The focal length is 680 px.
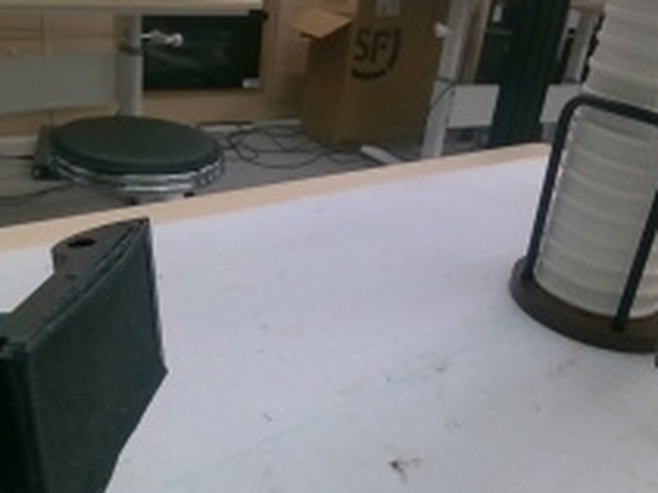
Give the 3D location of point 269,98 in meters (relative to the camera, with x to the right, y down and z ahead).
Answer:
(-0.254, -0.642, 2.940)

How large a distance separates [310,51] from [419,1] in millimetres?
478

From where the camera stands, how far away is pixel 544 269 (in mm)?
399

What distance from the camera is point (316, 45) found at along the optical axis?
2706mm

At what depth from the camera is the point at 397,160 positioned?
265.2 centimetres

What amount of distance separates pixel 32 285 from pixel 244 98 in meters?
2.62

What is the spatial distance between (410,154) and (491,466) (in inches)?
99.65

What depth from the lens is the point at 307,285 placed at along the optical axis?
392 mm

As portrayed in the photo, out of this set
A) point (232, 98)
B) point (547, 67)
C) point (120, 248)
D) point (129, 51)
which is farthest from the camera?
point (232, 98)

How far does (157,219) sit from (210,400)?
0.635ft

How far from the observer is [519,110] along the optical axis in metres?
1.47

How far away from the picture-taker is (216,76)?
2793 mm

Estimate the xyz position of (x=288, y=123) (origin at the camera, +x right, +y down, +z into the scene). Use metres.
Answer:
(-0.177, -0.545, 3.002)

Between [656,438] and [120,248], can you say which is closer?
[120,248]

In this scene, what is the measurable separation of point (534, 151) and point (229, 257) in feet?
1.56

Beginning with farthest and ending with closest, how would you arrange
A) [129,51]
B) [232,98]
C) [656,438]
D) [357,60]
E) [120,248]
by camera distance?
[232,98] > [357,60] > [129,51] > [656,438] > [120,248]

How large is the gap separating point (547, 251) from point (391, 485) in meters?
0.20

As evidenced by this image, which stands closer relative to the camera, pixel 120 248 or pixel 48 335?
pixel 48 335

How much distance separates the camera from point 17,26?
6.616ft

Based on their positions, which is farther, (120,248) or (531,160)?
(531,160)

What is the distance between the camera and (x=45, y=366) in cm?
6.7

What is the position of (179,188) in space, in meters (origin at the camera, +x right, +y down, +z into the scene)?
(-0.262, -0.102, 1.199)

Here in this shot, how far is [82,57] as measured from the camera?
6.077ft
